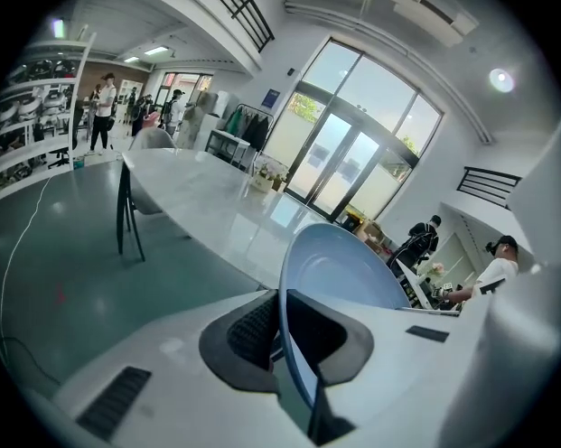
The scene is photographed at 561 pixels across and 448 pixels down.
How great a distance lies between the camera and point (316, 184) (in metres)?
3.201

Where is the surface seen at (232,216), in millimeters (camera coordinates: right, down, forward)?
(-157, -25, 434)

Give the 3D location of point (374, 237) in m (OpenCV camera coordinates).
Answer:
(2.063, 0.289, 2.657)

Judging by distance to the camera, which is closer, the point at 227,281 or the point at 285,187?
the point at 227,281

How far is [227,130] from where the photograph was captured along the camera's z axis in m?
2.550

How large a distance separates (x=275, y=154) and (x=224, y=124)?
4.693 ft

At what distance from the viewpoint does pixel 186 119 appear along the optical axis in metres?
2.555

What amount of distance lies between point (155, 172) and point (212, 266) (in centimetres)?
78.1

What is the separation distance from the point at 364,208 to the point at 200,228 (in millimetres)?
3634

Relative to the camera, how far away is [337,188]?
10.215 ft

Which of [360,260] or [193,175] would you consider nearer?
[360,260]

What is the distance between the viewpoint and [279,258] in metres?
0.384

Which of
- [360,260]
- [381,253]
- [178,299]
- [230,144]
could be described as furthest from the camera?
[381,253]

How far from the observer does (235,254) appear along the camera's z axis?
32.0 centimetres

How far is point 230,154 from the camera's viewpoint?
2293 mm

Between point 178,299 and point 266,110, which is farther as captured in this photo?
point 266,110

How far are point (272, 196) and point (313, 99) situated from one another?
3.293 metres

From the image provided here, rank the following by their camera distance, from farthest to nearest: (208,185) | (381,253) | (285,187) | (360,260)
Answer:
(285,187)
(381,253)
(208,185)
(360,260)

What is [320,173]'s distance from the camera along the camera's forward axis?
309.5 cm

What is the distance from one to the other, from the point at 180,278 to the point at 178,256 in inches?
7.48

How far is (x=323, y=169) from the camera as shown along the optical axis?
9.941 feet

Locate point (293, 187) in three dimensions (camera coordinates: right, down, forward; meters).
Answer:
(0.321, -0.929, 3.380)

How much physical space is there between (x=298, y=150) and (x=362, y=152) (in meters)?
1.500
